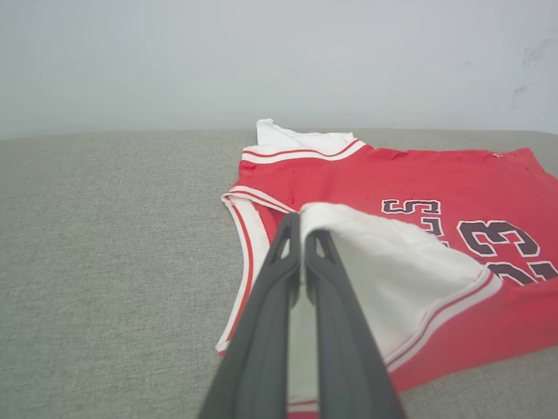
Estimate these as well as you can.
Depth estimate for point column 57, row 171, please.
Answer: 32.7 cm
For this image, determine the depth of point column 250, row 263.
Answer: 23.7 cm
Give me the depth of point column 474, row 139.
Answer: 45.0 cm
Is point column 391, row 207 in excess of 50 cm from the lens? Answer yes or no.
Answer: no
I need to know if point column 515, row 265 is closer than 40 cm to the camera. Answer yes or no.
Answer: yes
